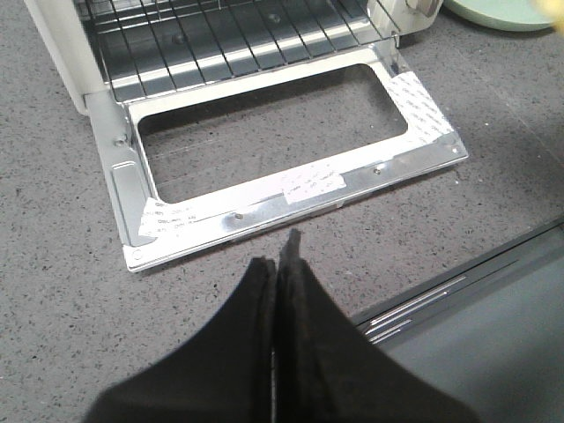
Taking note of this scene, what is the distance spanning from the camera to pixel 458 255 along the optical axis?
1.167 feet

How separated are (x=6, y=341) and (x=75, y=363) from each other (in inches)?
2.02

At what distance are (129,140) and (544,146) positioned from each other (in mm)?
382

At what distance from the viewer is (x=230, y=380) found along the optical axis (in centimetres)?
6.2

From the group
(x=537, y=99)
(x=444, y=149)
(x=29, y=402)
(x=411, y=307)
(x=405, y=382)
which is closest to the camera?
(x=405, y=382)

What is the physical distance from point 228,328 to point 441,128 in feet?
1.105

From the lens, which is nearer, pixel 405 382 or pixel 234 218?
pixel 405 382

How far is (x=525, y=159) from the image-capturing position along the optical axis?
1.349 feet

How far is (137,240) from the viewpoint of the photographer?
30.5cm

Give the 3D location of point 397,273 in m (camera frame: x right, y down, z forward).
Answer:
(0.091, 0.065, 0.343)

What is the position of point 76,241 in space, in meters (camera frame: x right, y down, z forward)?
(-0.161, 0.038, 0.339)

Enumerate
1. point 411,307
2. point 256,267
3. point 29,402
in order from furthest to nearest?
point 411,307 > point 29,402 > point 256,267

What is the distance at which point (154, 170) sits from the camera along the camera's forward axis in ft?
1.238

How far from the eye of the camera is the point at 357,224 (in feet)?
1.194

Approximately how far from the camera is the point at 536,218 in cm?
37.9

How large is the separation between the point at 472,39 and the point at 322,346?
1.685 feet

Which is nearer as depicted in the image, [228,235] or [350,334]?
[350,334]

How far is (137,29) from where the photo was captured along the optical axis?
403mm

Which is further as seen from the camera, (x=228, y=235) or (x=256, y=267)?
(x=228, y=235)

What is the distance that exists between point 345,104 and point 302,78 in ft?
0.172

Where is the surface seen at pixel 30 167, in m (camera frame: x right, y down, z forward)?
(-0.214, -0.020, 0.370)

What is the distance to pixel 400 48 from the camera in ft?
1.581

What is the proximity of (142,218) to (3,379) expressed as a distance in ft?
0.446
